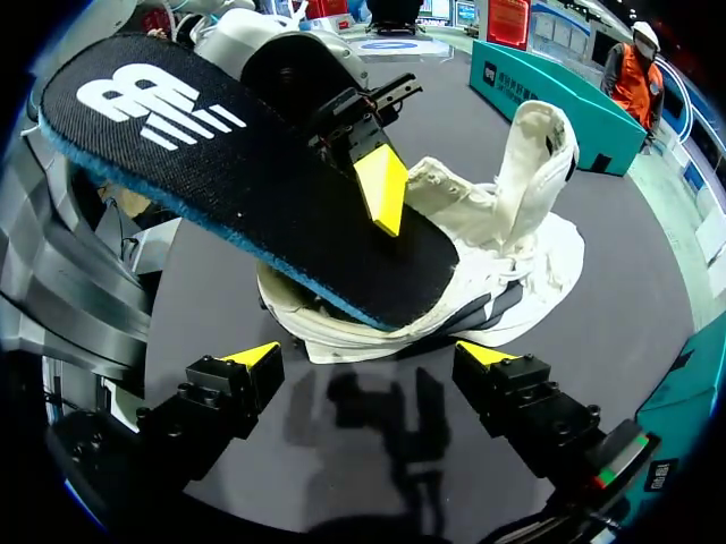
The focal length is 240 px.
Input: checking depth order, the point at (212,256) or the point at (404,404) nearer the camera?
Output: the point at (404,404)
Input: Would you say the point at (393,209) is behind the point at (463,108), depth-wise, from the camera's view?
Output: no
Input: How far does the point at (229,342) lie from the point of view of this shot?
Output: approximately 0.206 meters
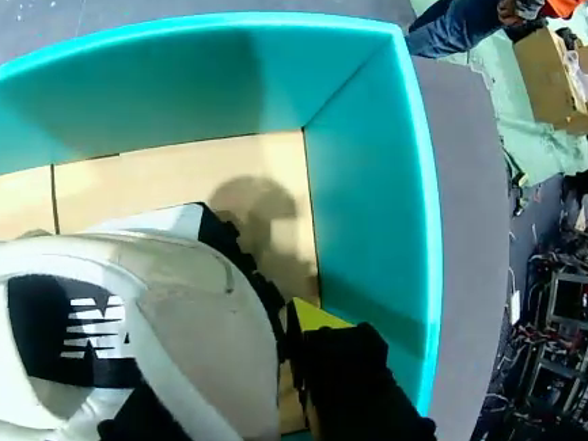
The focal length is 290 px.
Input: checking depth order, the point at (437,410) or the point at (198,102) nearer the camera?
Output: the point at (198,102)
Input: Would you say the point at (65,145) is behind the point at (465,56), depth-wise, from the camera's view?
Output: no
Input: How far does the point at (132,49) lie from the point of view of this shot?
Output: approximately 0.074 meters
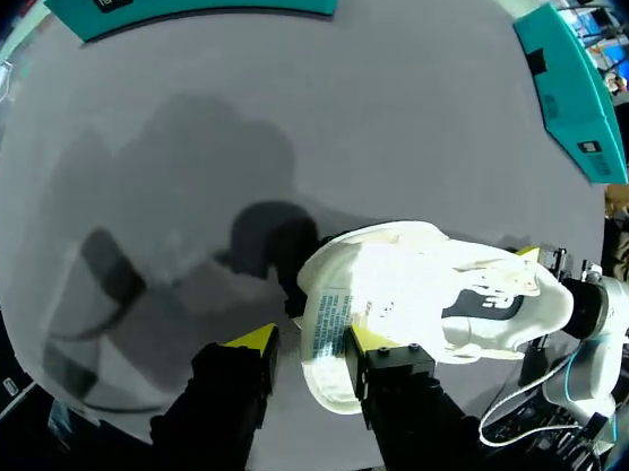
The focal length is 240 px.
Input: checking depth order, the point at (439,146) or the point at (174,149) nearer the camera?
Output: the point at (174,149)
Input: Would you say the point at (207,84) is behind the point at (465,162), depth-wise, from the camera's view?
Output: no
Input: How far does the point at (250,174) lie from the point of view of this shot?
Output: approximately 0.188 meters
